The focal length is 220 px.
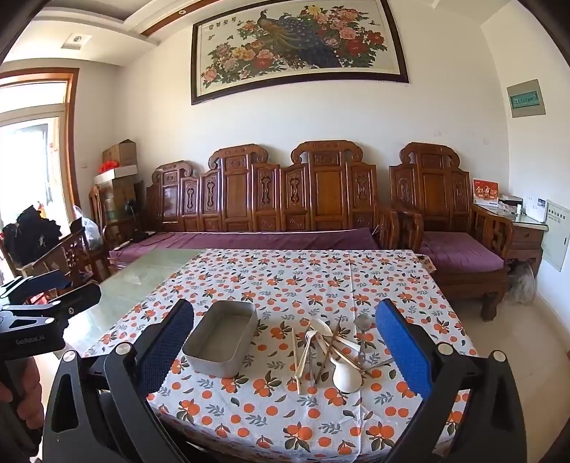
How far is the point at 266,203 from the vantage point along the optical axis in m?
1.67

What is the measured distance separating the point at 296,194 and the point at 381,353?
4.375 feet

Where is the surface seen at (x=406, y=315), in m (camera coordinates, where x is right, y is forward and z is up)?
(0.323, 0.500, -0.221)

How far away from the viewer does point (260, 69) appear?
4.753 feet

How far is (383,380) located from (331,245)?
0.96m

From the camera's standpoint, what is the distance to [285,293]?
672mm

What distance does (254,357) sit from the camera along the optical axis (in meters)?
0.43

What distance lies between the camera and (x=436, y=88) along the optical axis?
46.52 inches

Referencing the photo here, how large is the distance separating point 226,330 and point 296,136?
1.47 metres

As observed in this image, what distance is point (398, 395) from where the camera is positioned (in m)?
0.29

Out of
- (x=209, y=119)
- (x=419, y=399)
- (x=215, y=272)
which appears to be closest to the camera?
(x=419, y=399)

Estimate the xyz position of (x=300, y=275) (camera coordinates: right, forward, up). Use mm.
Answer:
(56, 775, -153)

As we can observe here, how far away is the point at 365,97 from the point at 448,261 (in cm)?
126.5

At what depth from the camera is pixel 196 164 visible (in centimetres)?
182.2

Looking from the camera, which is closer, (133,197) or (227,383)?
(227,383)

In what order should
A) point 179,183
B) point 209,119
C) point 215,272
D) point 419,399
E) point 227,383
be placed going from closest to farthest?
point 419,399
point 227,383
point 215,272
point 209,119
point 179,183

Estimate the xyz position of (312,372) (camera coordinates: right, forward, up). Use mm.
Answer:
(54, 373, -276)

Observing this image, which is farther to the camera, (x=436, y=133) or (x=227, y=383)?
(x=436, y=133)

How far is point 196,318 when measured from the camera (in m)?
0.57

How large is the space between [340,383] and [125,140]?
262.1 centimetres

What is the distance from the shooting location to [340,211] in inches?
60.81

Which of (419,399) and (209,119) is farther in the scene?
(209,119)

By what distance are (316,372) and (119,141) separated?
2917 mm
